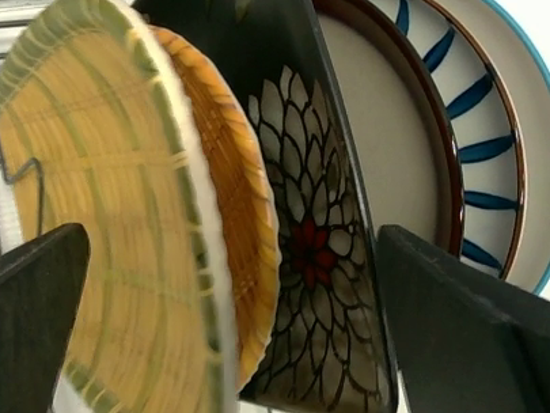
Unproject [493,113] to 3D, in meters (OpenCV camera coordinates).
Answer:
(0.089, -0.038, 0.217)

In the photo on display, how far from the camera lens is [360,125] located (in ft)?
0.72

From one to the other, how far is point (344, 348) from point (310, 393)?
26 millimetres

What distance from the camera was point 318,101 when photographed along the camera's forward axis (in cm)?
17.8

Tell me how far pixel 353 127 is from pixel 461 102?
0.05m

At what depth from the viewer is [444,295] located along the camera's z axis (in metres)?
0.10

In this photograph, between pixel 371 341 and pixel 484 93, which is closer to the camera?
pixel 371 341

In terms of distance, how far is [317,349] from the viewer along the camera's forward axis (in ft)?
0.66

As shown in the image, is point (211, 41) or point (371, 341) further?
point (211, 41)

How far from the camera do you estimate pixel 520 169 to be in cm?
21.0

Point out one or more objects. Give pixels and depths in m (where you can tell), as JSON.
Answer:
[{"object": "red-rimmed cream plate", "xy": [393, 152], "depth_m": 0.210}, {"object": "dark square plate", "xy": [277, 71], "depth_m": 0.197}, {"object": "orange plate", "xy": [236, 208]}, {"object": "yellow-green woven plate", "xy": [95, 234]}]

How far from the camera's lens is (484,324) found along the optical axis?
0.08 meters

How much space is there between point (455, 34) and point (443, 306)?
15.9 cm

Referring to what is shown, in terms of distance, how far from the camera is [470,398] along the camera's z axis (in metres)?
0.09

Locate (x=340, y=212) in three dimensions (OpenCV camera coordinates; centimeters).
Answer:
(2.2, 0.2, 18.3)

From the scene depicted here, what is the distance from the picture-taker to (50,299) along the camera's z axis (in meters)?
0.12

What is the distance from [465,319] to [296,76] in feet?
0.39
